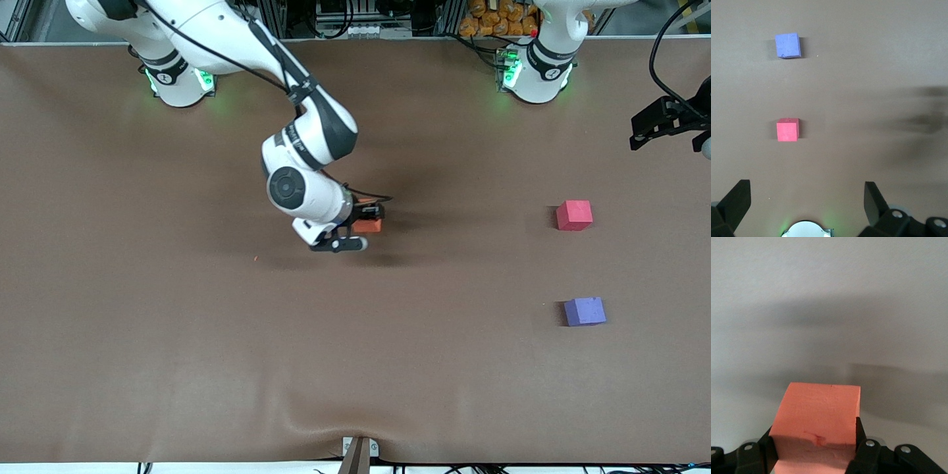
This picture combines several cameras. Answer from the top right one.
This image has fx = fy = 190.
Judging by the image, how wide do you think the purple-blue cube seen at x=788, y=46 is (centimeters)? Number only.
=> 6.8
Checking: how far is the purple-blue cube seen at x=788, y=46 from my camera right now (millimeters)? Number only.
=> 533
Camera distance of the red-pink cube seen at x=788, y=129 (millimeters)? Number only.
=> 588
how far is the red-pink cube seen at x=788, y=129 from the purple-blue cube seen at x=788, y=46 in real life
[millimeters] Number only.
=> 240
